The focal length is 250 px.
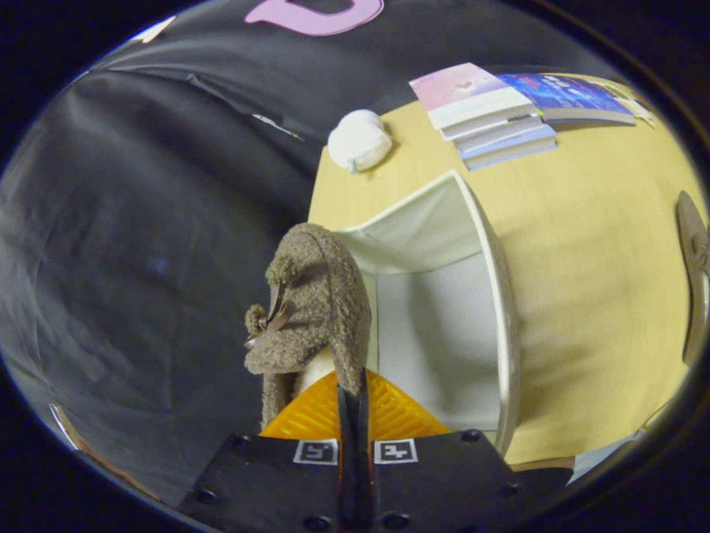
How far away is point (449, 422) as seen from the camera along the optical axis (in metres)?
0.230

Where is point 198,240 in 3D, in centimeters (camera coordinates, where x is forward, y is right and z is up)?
(52.1, -38.1, 7.6)

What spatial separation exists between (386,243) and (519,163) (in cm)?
27.7

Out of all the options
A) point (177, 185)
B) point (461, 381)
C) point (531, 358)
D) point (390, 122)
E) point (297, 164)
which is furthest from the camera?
point (297, 164)

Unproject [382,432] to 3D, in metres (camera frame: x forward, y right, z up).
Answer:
(0.077, 0.011, -0.074)

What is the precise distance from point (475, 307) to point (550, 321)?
0.319ft

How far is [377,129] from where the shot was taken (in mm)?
427

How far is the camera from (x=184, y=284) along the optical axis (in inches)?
19.20

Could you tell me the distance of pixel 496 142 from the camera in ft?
0.943

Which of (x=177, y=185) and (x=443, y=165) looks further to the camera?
(x=177, y=185)

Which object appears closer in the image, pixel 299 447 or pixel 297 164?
pixel 299 447

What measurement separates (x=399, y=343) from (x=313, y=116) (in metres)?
0.844

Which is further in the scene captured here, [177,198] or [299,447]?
[177,198]

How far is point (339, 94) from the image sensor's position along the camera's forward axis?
61.7 centimetres

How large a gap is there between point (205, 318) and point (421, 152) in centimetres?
64.0

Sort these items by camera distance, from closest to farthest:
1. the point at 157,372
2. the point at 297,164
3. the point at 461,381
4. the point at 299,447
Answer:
the point at 299,447 → the point at 461,381 → the point at 157,372 → the point at 297,164

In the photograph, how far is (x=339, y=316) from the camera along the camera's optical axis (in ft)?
0.414

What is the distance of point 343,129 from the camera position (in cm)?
45.4

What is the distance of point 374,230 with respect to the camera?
21.8cm

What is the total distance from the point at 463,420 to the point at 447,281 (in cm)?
20.3

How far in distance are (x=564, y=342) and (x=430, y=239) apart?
8.05 inches

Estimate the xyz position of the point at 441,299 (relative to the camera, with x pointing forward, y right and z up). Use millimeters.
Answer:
(301, 110, -47)

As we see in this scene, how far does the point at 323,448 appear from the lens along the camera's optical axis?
61 mm
